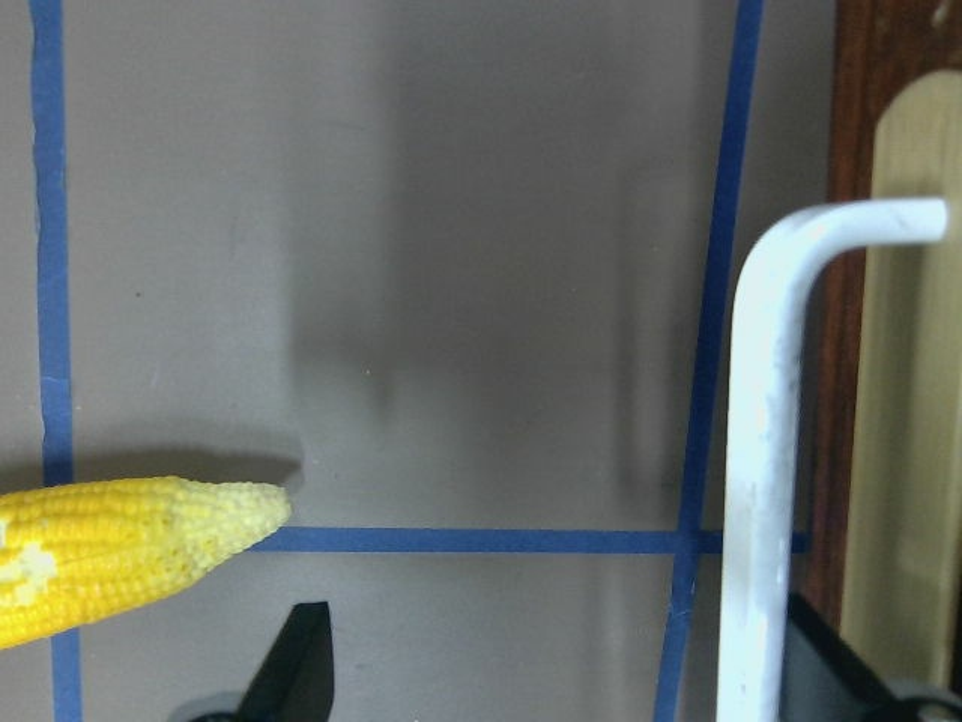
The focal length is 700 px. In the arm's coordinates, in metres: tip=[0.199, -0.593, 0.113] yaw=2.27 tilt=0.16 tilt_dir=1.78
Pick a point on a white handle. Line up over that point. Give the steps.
White handle: pixel (758, 483)
Spot straight below the gripper: (475, 456)
Gap right in the picture: about 0.047 m
Gap up in the picture: about 0.032 m, after correcting for the viewing angle (in raw pixels, the point is below the landing spot)
Picture right, in the arm's axes = (cos(yaw), sin(yaw)) = (cos(2.27), sin(2.27)) = (-0.644, 0.765)
Picture up, in the arm's axes = (-sin(yaw), cos(yaw)) = (-0.765, -0.644)
Move = gap right * picture right + gap up * picture up = 0.047 * (-0.644, 0.765) + 0.032 * (-0.765, -0.644) = (-0.055, 0.015) m
Target = tip + move = (0.199, -0.593) + (-0.055, 0.015) = (0.144, -0.578) m
Distance to move = sqrt((-0.055)^2 + 0.015^2) = 0.057 m
Lined up before moving (within 0.02 m)? 0.057 >= 0.02, so no
